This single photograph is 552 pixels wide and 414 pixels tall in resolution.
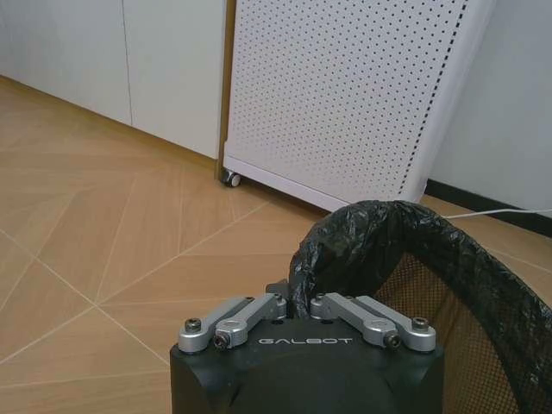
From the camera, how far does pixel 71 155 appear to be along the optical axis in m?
1.109

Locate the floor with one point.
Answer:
(128,233)

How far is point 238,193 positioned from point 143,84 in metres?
0.480

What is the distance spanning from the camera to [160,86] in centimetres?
105.9

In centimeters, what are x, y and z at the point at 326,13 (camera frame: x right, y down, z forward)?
(10.7, -42.7, 72.6)

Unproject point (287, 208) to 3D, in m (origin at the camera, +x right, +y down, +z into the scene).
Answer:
(0.032, -0.011, 1.000)

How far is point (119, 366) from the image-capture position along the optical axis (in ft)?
1.664

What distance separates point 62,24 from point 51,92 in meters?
0.311

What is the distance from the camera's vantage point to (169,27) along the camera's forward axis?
37.64 inches

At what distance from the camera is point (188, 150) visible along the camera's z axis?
46.45 inches

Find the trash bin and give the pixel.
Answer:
(448, 275)

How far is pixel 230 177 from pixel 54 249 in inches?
19.67

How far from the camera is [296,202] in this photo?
3.402ft

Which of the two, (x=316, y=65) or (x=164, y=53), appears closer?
(x=316, y=65)

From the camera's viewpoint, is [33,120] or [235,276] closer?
[235,276]

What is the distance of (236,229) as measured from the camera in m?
0.870

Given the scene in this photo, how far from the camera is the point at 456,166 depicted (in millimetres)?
1144

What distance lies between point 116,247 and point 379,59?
0.687m

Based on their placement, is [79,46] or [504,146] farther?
[79,46]
